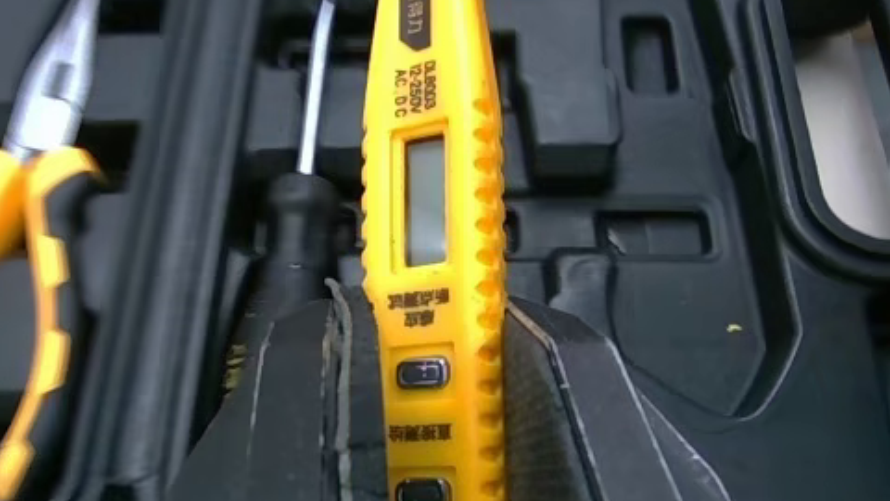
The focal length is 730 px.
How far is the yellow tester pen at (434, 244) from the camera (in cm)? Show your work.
Real size ≈ 1.9 cm
Opposite edges: (364, 245), (503, 244)
Apparent size = √((503 − 364)² + (245 − 244)²) = 139 px
Distance = focal length × real size / apparent size = 730 × 1.9 / 139 = 10.0 cm
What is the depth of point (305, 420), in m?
0.067
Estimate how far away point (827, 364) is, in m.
0.146
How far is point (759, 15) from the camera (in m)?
0.186
